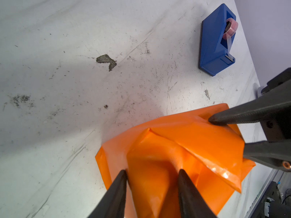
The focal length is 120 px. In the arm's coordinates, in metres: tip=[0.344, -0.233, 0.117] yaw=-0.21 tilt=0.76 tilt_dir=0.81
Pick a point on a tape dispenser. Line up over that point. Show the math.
Tape dispenser: pixel (215, 41)
Spot straight below the gripper: (151, 178)
Error right in the image ≈ 0.215 m
Error up in the image ≈ 0.231 m
Image right, in the arm's axes = (cos(yaw), sin(yaw)) = (cos(-0.21), sin(-0.21)) = (0.978, -0.208)
Image up, in the arm's axes = (-sin(yaw), cos(yaw)) = (0.208, 0.978)
Move = error right * image right + error up * image up = 0.215 * (0.978, -0.208) + 0.231 * (0.208, 0.978) = (0.258, 0.181) m
New position = tip + move = (0.344, -0.233) + (0.258, 0.181) = (0.602, -0.052) m
Distance to move = sqrt(0.258^2 + 0.181^2) = 0.315 m
Lined up before moving (within 0.02 m)? 0.315 >= 0.02, so no
